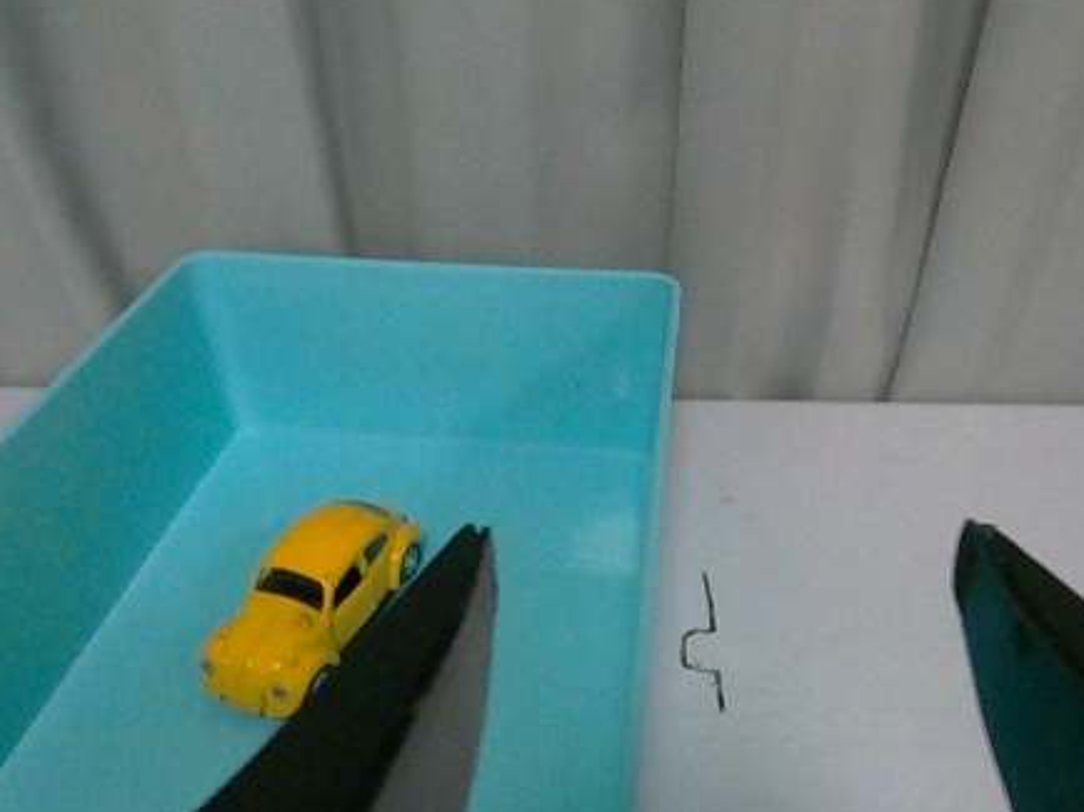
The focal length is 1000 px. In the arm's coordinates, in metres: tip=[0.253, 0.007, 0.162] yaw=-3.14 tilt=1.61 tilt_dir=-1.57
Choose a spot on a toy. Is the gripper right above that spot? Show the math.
Toy: pixel (345, 555)
Going straight down, the gripper lands: below the picture
Offset right in the picture ≈ -0.112 m
Offset up in the picture ≈ 0.225 m
Picture right, in the arm's axes = (cos(yaw), sin(yaw)) = (cos(-3.14), sin(-3.14)) = (-1.000, -0.002)
Picture up, in the arm's axes = (-sin(yaw), cos(yaw)) = (0.002, -1.000)
Move = offset right × picture right + offset up × picture up = -0.112 × (-1.000, -0.002) + 0.225 × (0.002, -1.000) = (0.112, -0.225) m
New position = tip + move = (0.253, 0.007) + (0.112, -0.225) = (0.365, -0.218) m
Length of the move = √(0.112² + (-0.225)²) = 0.251 m
Lined up (within 0.02 m)? 0.251 ≥ 0.02, so no
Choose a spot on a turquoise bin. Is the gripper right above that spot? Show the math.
Turquoise bin: pixel (23, 730)
Going straight down, the gripper lands: below the picture
Offset right in the picture ≈ -0.222 m
Offset up in the picture ≈ 0.172 m
Picture right, in the arm's axes = (cos(yaw), sin(yaw)) = (cos(-3.14), sin(-3.14)) = (-1.000, -0.002)
Picture up, in the arm's axes = (-sin(yaw), cos(yaw)) = (0.002, -1.000)
Move = offset right × picture right + offset up × picture up = -0.222 × (-1.000, -0.002) + 0.172 × (0.002, -1.000) = (0.222, -0.172) m
New position = tip + move = (0.253, 0.007) + (0.222, -0.172) = (0.475, -0.165) m
Length of the move = √(0.222² + (-0.172)²) = 0.281 m
Lined up (within 0.02 m)? 0.281 ≥ 0.02, so no
